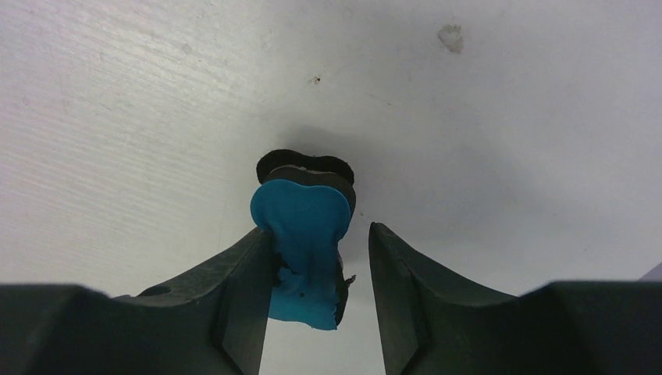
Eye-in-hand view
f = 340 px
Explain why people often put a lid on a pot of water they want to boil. A lid traps heat and steam, so the water comes to a boil faster.
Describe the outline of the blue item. It has a rounded, two-lobed top, a narrower middle and a wider bottom end.
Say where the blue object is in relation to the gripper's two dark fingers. The blue object is between the gripper's two dark fingers, right next to the left one.
How much more remote from the camera is the spot at (276, 348) than the spot at (587, 55)? 3.7 inches
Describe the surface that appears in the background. It is a plain, pale whitish-grey surface with a few small marks on it.
So how far away from us is the spot at (304, 234) in this picture? 5.2 inches
In this image, which is closer: the spot at (446, 83) or the spot at (510, 259)? the spot at (446, 83)
